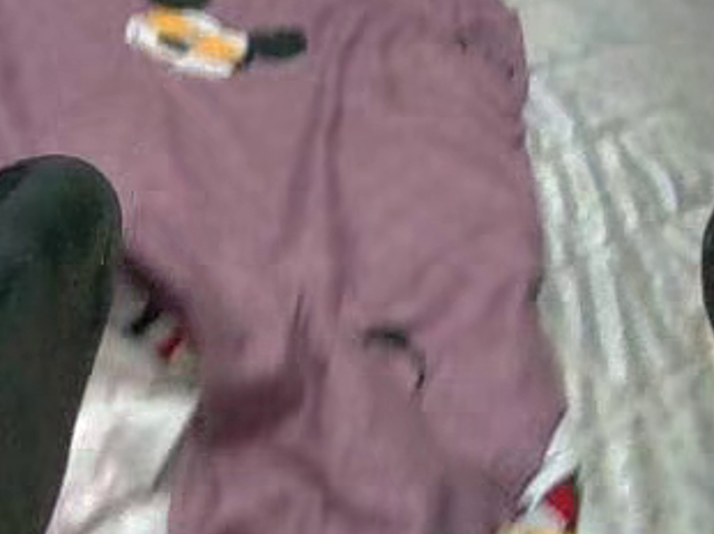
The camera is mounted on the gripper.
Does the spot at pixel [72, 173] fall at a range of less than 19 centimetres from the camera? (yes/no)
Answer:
yes
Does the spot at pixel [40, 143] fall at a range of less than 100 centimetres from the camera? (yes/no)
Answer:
yes
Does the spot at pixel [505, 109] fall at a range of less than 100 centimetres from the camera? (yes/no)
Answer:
yes
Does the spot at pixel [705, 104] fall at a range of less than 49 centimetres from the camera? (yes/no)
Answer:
no
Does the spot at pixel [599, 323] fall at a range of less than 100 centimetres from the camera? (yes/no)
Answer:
yes
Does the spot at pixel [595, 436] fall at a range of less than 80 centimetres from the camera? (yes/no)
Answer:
yes
